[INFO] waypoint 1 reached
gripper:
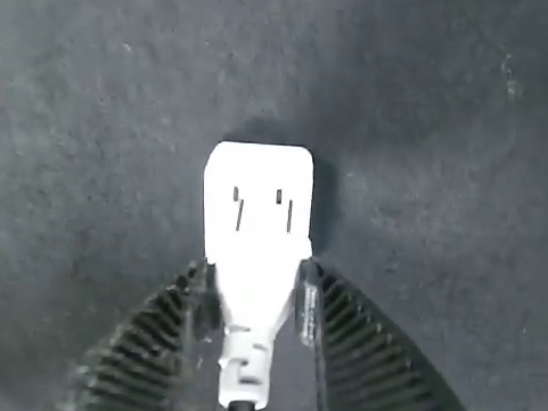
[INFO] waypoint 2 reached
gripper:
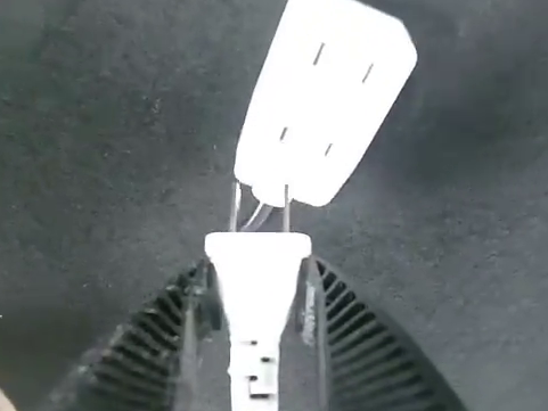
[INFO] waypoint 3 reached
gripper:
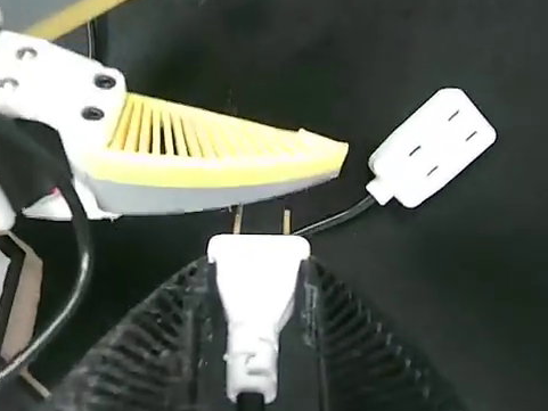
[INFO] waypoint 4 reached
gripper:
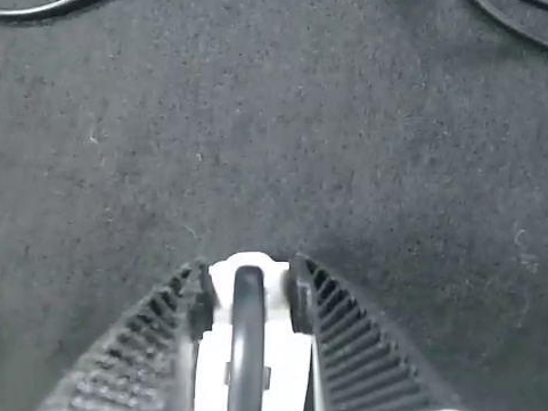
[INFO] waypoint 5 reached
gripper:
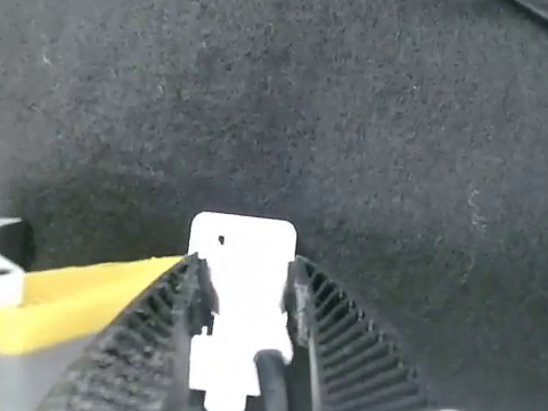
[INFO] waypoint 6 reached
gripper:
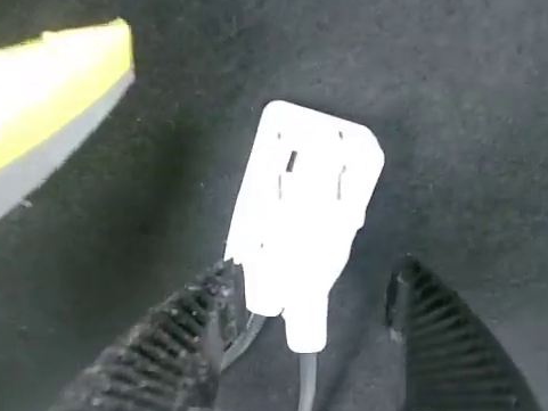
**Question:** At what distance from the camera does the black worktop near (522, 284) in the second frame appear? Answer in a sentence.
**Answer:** The camera is separated from the black worktop near (522, 284) in the second frame by 0.182 m.

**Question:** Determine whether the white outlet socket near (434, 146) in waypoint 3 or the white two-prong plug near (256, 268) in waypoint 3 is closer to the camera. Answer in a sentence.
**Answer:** In the comparison between the white outlet socket near (434, 146) in waypoint 3 and the white two-prong plug near (256, 268) in waypoint 3, the closer to the camera is the white two-prong plug.

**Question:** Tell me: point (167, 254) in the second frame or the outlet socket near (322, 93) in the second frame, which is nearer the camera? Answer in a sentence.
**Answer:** Between point (167, 254) in the second frame and the outlet socket near (322, 93) in the second frame, the one that comes first in depth is the outlet socket near (322, 93) in the second frame.

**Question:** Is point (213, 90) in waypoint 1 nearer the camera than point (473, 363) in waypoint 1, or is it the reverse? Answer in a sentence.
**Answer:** The nearer to the camera, of point (213, 90) in waypoint 1 and point (473, 363) in waypoint 1, is point (213, 90) in waypoint 1.

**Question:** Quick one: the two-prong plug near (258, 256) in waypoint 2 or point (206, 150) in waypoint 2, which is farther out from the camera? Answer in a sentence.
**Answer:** Out of point (206, 150) in waypoint 2 and the two-prong plug near (258, 256) in waypoint 2, the one further from the camera is point (206, 150) in waypoint 2.

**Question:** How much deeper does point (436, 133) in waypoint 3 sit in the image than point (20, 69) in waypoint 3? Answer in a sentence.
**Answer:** Relative to point (20, 69) in waypoint 3, point (436, 133) in waypoint 3 is further back by 0.087 m.

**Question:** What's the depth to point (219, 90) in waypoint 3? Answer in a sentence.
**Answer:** The depth of point (219, 90) in waypoint 3 is 0.237 m.

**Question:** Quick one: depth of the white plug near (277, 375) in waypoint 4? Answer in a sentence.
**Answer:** The white plug near (277, 375) in waypoint 4 has a depth from the camera of 0.134 m.

